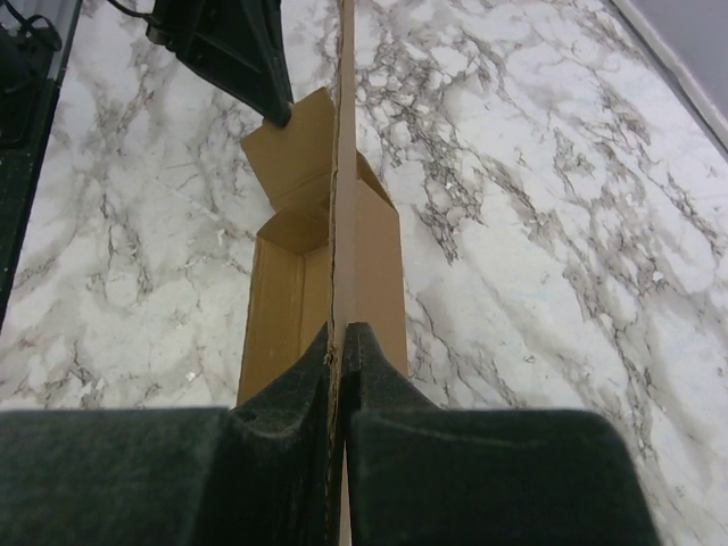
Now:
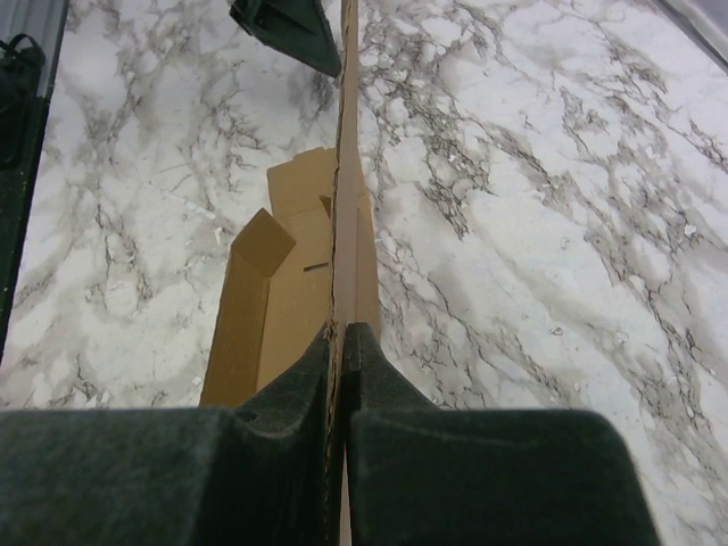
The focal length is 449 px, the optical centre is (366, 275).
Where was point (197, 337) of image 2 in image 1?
[193, 334]
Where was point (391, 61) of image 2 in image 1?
[399, 85]
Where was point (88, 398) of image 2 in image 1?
[83, 384]
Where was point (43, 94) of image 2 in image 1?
[55, 77]
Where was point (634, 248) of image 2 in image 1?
[606, 288]
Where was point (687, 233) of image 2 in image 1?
[655, 279]
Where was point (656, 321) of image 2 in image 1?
[620, 358]
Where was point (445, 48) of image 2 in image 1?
[451, 77]
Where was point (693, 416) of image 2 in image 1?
[643, 448]
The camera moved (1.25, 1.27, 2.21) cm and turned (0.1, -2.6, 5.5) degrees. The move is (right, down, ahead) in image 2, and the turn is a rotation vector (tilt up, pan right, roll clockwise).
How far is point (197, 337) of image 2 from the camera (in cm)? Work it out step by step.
In image 1: (193, 334)
Lens distortion: small
Without the rotation = (193, 334) rotated by (-0.1, 2.6, -5.5) degrees = (222, 349)
Disparity in x = 222 - 197 = 25 px
Pixels from centre = 222 - 366 = -144 px
Depth = (focal length · move right - pixels from centre · move ahead) / disparity = (449 · 1.25 - (-144) · 2.21) / 25 = (561.25 - (-318.24)) / 25 = 879.49 / 25 = 35.2 cm
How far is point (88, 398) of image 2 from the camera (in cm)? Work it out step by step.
In image 1: (83, 384)
Lens distortion: small
Without the rotation = (83, 384) rotated by (-0.1, 2.6, -5.5) degrees = (122, 407)
Disparity in x = 122 - 88 = 34 px
Pixels from centre = 122 - 366 = -244 px
Depth = (focal length · move right - pixels from centre · move ahead) / disparity = (449 · 1.25 - (-244) · 2.21) / 34 = (561.25 - (-539.24)) / 34 = 1100.49 / 34 = 32.4 cm
